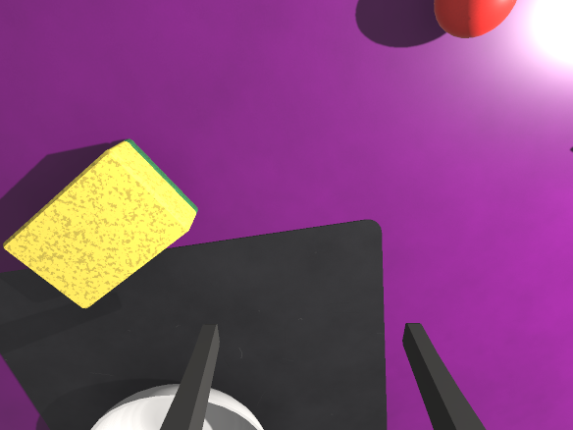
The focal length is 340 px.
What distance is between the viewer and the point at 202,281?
0.270 meters

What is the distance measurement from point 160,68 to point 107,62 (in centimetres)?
3.1

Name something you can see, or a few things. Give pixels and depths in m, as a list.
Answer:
- ball (475, 2): 0.167 m
- bowl (151, 415): 0.326 m
- sponge (104, 225): 0.211 m

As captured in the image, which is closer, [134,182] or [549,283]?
[134,182]

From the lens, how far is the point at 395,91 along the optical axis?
0.717 ft

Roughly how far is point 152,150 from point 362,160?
0.469 ft

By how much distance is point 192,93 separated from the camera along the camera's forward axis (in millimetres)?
213

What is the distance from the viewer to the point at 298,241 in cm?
25.9

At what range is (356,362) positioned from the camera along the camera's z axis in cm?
31.5

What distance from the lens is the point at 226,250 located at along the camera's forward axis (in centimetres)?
26.0

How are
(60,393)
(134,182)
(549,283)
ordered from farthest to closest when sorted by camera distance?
(60,393)
(549,283)
(134,182)

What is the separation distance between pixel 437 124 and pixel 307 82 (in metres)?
0.092

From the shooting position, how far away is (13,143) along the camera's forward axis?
0.721 feet

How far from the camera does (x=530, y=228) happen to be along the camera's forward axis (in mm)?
266

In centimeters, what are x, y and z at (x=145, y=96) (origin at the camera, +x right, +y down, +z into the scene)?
(-8.9, -7.4, 21.2)

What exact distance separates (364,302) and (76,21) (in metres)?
0.279

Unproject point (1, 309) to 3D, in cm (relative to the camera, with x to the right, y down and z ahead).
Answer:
(-22.9, 7.6, 27.2)

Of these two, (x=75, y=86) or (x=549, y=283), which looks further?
(x=549, y=283)
